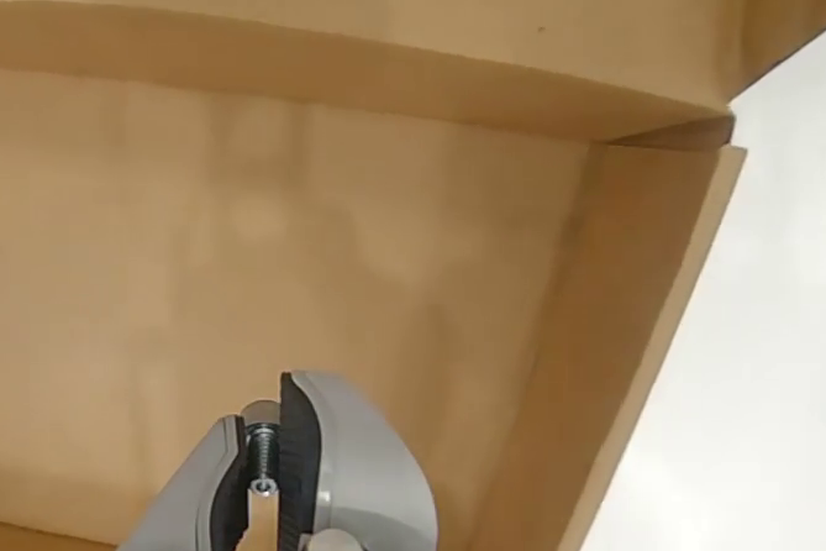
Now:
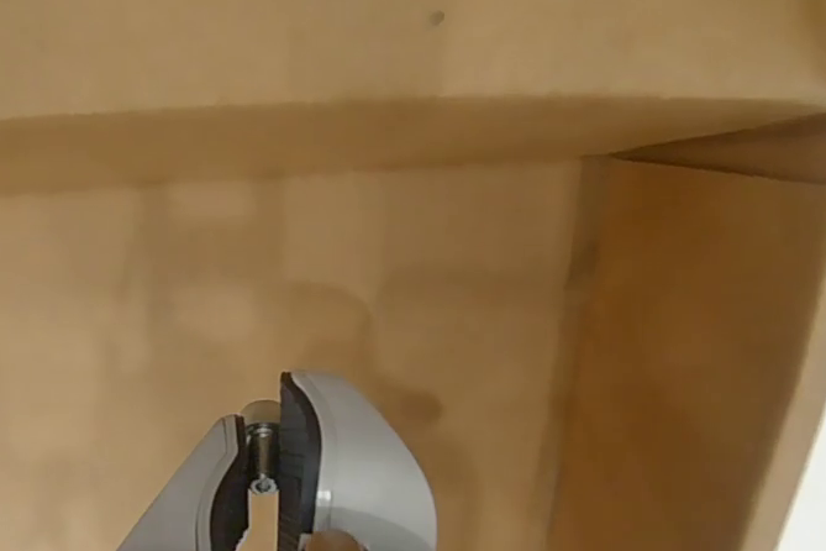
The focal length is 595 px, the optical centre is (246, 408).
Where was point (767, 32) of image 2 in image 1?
[687, 66]
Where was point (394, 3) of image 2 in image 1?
[516, 15]
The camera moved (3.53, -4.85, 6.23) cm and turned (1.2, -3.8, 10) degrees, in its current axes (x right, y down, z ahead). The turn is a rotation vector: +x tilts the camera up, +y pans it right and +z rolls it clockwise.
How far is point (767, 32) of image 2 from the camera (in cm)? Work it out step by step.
Match in image 1: (687, 66)
Lens distortion: too large to triangulate
Estimated depth: about 5.9 cm
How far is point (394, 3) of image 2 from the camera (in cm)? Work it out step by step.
Match in image 1: (516, 15)
Lens distortion: small
Corrected for the turn = (516, 15) rotated by (-1.2, 3.8, -10) degrees = (487, -23)
Parallax in x = 487 - 394 = 93 px
Pixels from centre = 487 - 246 = 241 px
Depth = (focal length * move right - pixels from centre * move ahead) / parallax = (595 * 3.53 - 241 * 6.23) / 93 = (2100.35 - 1501.43) / 93 = 598.92 / 93 = 6.4 cm
